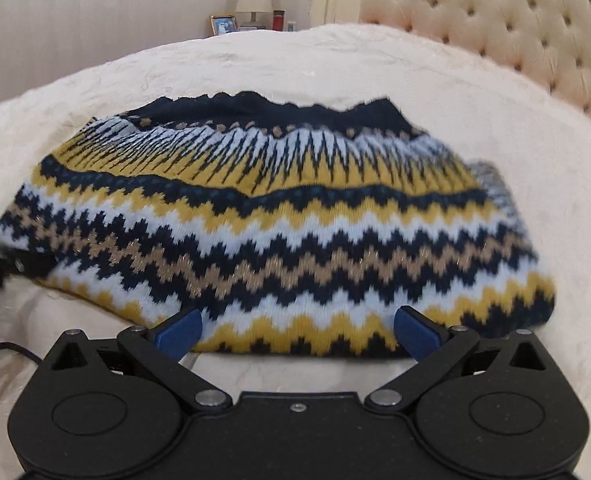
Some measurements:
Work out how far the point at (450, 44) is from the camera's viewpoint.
823 millimetres

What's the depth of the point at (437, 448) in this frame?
38 millimetres

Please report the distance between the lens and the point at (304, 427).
48 millimetres

